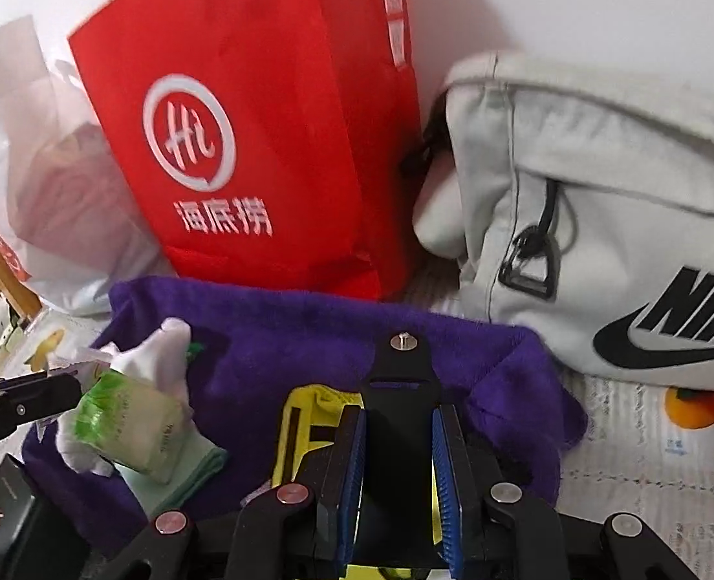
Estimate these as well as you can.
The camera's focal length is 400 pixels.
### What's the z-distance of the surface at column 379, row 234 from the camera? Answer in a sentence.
The surface at column 379, row 234 lies at roughly 25.1 centimetres from the camera.

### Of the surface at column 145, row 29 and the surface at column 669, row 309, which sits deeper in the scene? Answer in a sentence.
Out of the surface at column 145, row 29 and the surface at column 669, row 309, the one further from the camera is the surface at column 145, row 29.

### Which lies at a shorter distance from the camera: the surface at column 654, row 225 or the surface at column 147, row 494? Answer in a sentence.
Of the surface at column 147, row 494 and the surface at column 654, row 225, the one nearer the lens is the surface at column 654, row 225.

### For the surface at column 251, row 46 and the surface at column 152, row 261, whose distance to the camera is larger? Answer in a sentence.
Depth comparison of the surface at column 251, row 46 and the surface at column 152, row 261: the farther is the surface at column 152, row 261.

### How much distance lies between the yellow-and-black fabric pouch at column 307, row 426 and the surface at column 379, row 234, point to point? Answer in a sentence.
A string stretched from the yellow-and-black fabric pouch at column 307, row 426 to the surface at column 379, row 234 would measure 12.7 centimetres.

